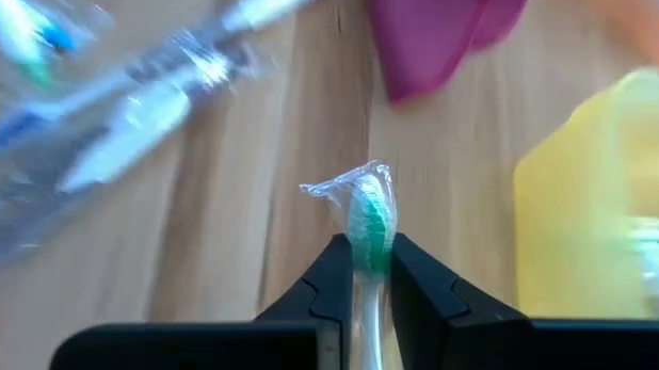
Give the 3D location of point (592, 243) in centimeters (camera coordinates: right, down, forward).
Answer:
(9.2, 2.1, 11.7)

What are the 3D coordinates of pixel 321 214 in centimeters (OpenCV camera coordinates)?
(-0.4, 1.4, 16.0)

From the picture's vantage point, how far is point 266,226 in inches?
6.12

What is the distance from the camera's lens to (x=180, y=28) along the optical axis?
0.17 m

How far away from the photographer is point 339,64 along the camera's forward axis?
0.18 meters

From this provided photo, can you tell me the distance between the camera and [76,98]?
155 mm

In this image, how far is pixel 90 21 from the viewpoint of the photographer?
0.552 feet

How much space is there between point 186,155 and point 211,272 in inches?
2.14

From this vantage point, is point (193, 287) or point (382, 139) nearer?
point (193, 287)

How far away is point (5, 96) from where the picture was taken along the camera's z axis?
156 millimetres

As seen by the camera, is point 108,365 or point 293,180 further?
point 293,180

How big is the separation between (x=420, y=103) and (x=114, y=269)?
162 millimetres

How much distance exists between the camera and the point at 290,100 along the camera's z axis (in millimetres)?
172

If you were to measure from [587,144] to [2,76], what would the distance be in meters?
0.25

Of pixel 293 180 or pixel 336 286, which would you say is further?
pixel 293 180

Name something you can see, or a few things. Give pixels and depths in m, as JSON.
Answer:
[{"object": "green-bristled toothbrush", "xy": [367, 225], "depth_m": 0.099}]

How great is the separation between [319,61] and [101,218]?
0.409 ft

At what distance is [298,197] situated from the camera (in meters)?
0.16
